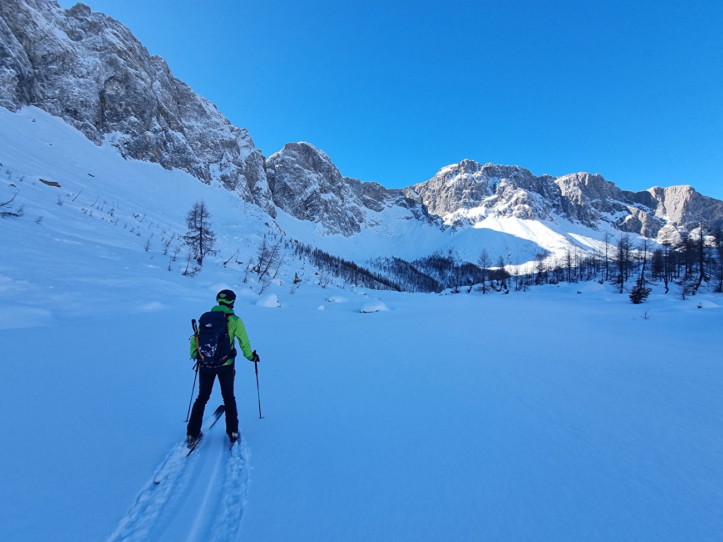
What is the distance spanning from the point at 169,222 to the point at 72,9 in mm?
76309

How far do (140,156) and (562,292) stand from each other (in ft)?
284

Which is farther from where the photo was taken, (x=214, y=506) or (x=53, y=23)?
(x=53, y=23)

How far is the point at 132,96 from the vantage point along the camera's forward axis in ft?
207

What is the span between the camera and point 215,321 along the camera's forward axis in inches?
153

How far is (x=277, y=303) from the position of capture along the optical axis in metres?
19.3

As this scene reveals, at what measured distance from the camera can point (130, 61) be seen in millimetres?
67688

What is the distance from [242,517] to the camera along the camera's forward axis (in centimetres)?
253

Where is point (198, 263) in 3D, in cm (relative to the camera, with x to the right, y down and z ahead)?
(-1421, -68, 2331)

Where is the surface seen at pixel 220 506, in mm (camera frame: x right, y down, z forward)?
(-1426, 2380, 2709)

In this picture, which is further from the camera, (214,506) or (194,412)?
(194,412)

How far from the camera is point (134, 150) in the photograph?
58.4 m

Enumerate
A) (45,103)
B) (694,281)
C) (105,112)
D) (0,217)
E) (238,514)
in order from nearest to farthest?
(238,514) → (0,217) → (694,281) → (45,103) → (105,112)

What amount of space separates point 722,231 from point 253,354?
73.4 metres

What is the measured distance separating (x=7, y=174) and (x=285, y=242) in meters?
52.3

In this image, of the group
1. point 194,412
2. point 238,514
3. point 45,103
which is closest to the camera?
point 238,514

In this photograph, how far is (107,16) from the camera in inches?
2689

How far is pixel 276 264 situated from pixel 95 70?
212 feet

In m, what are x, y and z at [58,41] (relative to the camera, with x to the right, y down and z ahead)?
(-59.86, -45.21, 52.84)

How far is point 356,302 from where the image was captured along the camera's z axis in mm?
28500

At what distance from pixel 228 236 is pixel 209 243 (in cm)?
1535

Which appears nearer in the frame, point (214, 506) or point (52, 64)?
point (214, 506)

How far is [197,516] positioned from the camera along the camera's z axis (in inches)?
102
